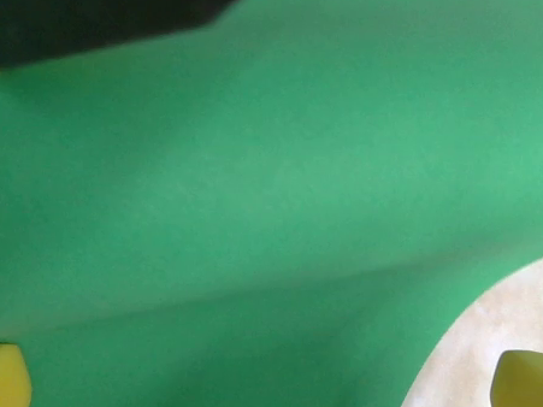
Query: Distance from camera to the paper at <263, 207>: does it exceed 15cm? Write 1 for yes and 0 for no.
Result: 0
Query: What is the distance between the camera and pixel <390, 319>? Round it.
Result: 12cm
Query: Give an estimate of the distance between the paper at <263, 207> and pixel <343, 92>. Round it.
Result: 4cm
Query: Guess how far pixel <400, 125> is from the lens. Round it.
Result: 12cm
